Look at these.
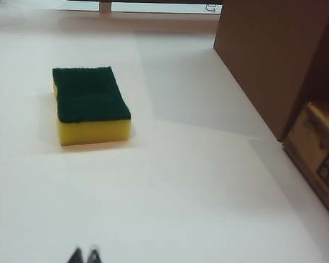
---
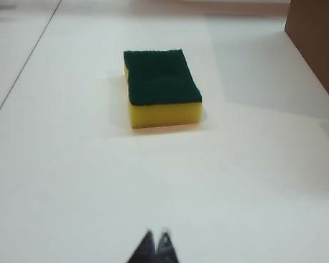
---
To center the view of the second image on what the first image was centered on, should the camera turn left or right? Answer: right
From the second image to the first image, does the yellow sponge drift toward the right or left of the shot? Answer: left
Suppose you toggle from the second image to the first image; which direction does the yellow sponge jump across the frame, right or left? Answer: left
